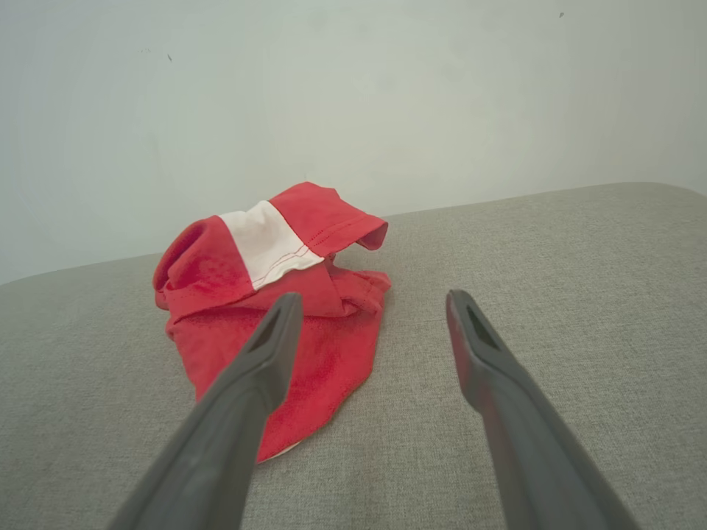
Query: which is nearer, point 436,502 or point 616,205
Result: Point 436,502.
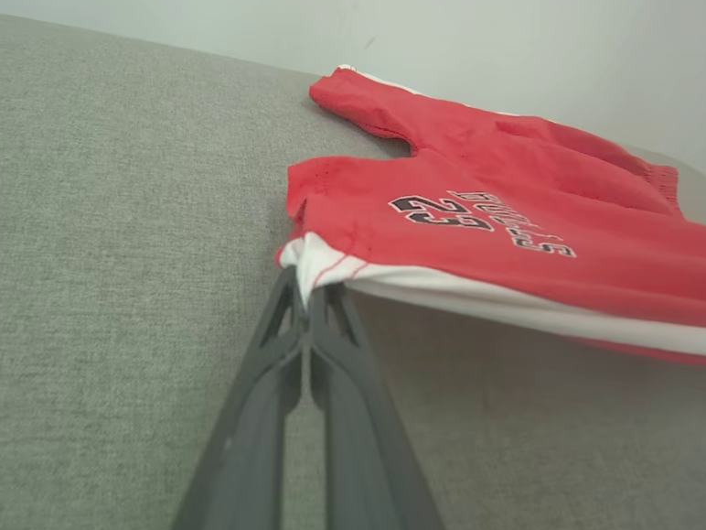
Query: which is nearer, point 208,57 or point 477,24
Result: Point 208,57.
